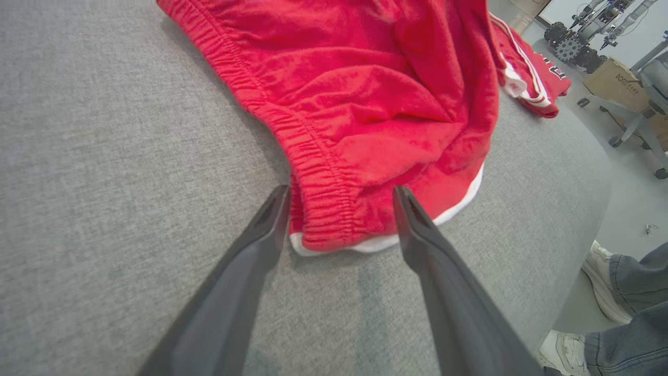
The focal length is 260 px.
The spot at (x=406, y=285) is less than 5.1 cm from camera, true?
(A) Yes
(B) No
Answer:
(B) No
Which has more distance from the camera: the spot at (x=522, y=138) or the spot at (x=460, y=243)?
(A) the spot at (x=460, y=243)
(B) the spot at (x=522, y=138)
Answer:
(B) the spot at (x=522, y=138)
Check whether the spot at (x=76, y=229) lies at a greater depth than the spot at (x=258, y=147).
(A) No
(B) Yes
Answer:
(A) No
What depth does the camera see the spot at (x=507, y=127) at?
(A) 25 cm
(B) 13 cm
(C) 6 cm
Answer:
(A) 25 cm
